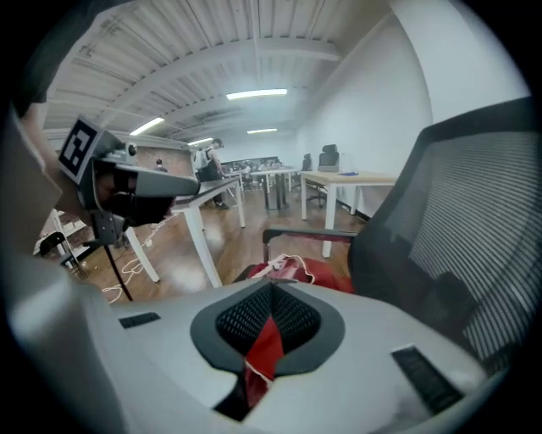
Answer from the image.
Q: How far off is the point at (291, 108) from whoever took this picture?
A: 3.59 meters.
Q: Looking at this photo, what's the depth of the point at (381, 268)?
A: 0.23 meters.
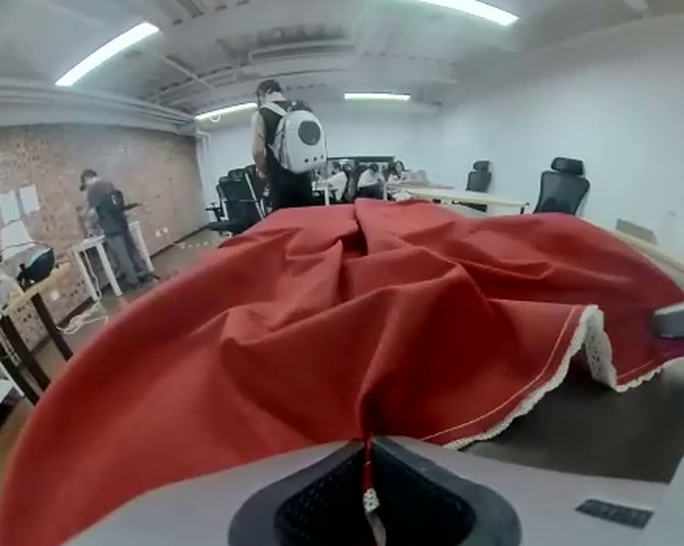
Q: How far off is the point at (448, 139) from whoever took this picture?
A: 4.36 meters.
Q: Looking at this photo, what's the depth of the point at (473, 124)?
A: 3.42 meters.
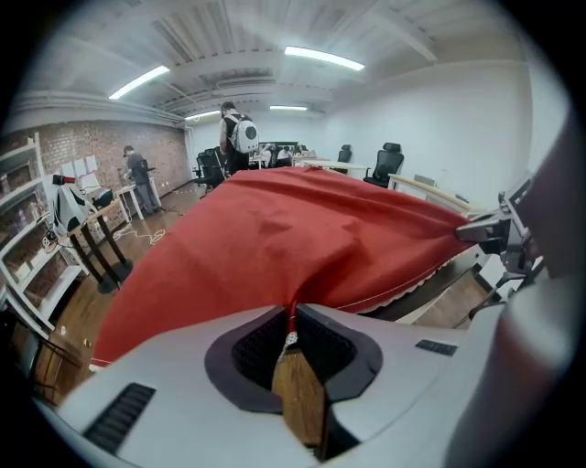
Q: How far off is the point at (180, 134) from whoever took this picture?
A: 3.81 meters.
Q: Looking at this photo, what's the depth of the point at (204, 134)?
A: 4.19 meters.
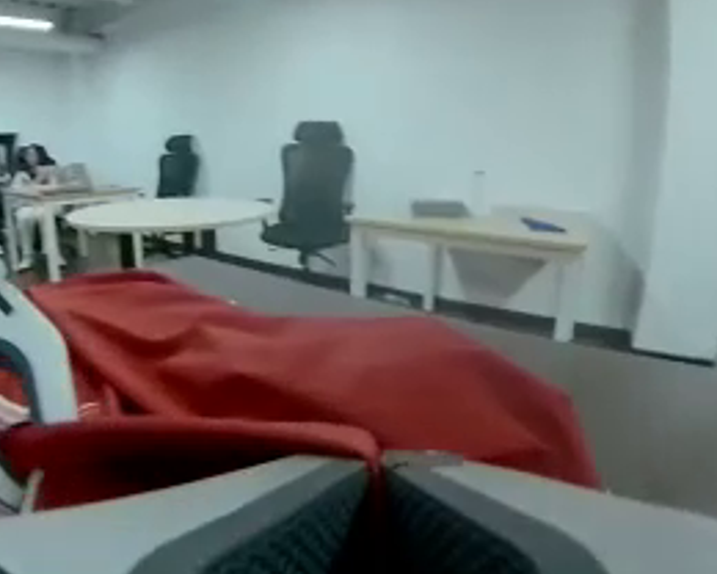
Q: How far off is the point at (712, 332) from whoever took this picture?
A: 1.82 meters.
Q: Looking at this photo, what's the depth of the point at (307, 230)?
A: 2.73 meters.
